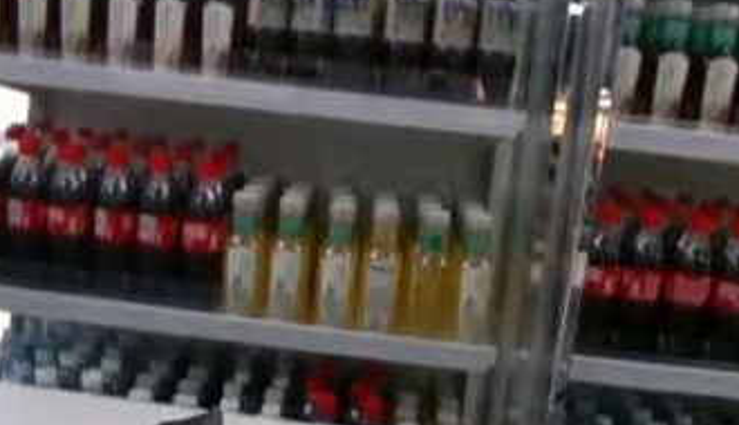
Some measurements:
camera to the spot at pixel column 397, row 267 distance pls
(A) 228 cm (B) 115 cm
B
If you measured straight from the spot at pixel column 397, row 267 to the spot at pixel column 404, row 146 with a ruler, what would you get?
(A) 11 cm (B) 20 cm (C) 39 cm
C
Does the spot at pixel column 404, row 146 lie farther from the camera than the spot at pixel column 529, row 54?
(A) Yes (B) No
A
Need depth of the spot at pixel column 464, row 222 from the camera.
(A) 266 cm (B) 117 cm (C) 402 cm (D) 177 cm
B
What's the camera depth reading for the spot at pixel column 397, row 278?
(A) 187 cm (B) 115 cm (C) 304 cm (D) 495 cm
B
